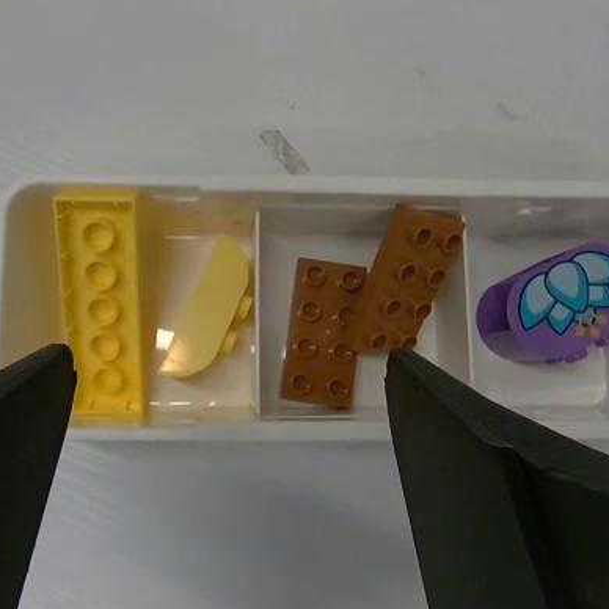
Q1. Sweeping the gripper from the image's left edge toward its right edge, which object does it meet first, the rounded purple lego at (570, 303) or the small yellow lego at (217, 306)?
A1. the small yellow lego

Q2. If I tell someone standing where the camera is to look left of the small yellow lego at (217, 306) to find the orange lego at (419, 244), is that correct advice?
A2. no

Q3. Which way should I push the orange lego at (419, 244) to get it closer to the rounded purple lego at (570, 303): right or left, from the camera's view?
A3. right

